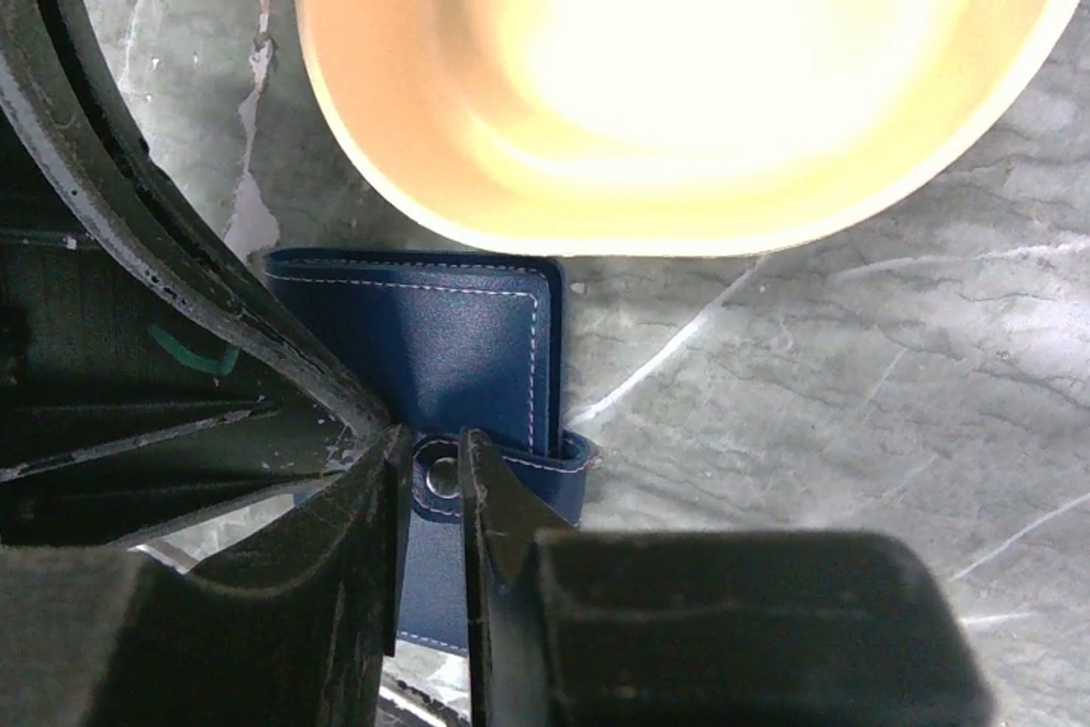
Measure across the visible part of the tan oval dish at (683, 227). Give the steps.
True span: about 9.1 cm
Edge pixels: (330, 128), (989, 128)
Span in pixels = 989 - 330 = 659 px
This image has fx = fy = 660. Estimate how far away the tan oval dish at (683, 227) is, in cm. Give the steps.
Distance = focal length * true span / span in pixels = 660 * 9.1 / 659 = 9.1 cm
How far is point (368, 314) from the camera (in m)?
0.151
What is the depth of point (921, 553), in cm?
14.0
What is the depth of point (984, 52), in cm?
8.5
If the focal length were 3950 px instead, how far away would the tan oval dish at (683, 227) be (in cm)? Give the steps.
Distance = focal length * true span / span in pixels = 3950 * 9.1 / 659 = 54.5 cm
